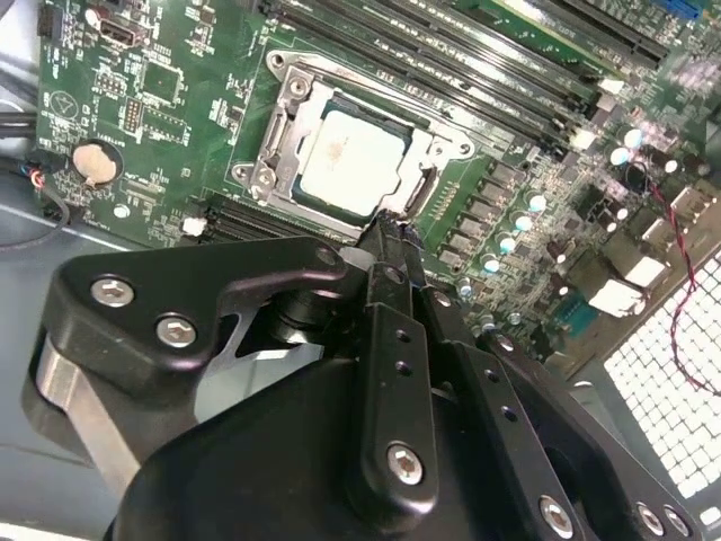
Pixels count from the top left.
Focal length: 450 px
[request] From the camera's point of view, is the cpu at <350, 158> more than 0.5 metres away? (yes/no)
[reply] No
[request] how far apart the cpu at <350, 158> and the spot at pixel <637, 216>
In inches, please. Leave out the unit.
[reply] 5.9
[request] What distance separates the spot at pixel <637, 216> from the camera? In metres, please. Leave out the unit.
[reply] 0.229
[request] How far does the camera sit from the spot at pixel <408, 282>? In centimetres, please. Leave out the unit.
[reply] 12.4
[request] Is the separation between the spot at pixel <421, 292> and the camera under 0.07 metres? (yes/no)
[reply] No
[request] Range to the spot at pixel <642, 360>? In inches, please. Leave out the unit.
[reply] 8.5
